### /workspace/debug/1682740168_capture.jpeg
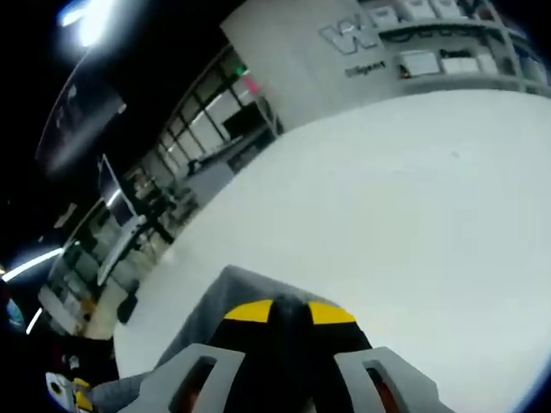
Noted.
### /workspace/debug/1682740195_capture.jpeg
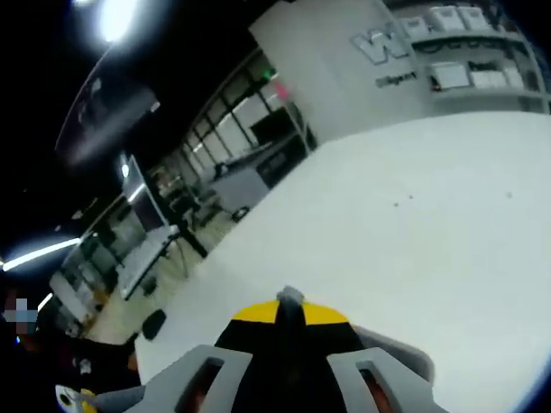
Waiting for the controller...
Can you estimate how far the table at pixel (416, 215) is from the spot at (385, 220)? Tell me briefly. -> 0.06 m or so.
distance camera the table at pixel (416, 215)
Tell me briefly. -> Approximately 0.24 m.
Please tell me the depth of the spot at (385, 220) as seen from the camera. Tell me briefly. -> 0.28 m or so.
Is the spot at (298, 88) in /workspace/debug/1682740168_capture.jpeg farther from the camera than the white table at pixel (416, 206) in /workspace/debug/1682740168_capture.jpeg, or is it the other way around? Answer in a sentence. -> The more distant is the spot at (298, 88) in /workspace/debug/1682740168_capture.jpeg.
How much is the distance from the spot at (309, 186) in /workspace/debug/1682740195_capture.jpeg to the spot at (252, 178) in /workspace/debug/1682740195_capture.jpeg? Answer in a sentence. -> It's about 1.65 m.
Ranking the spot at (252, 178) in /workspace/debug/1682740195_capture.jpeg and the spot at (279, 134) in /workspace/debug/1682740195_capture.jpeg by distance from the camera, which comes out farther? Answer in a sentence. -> The spot at (279, 134) in /workspace/debug/1682740195_capture.jpeg is deeper.
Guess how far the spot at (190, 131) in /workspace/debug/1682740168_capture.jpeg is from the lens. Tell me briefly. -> Depth: 4.34 m.
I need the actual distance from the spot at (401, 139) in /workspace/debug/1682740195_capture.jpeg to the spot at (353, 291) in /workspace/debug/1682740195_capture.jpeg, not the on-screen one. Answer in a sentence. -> It comes to 0.56 m.
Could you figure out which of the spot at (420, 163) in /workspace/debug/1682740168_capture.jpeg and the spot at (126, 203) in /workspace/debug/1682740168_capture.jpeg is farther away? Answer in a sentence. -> The spot at (126, 203) in /workspace/debug/1682740168_capture.jpeg is the more distant one.
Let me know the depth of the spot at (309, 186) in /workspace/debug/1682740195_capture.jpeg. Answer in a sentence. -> The depth is 0.58 m.
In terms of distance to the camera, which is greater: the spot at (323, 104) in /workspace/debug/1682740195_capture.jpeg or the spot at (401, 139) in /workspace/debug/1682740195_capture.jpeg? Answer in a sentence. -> The farther one is the spot at (323, 104) in /workspace/debug/1682740195_capture.jpeg.
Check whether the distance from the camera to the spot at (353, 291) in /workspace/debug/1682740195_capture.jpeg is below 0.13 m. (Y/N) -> N
